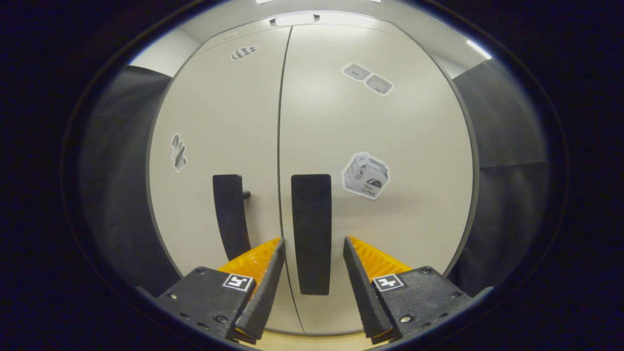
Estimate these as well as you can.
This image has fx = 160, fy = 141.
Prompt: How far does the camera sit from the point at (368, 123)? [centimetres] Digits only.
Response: 14.2

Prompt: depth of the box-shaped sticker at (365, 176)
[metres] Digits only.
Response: 0.145

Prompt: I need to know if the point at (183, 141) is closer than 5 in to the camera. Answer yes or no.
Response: No

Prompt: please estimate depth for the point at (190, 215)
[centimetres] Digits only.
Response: 16.1

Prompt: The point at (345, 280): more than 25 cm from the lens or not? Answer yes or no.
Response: No

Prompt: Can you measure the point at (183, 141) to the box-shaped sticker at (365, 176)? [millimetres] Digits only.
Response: 240

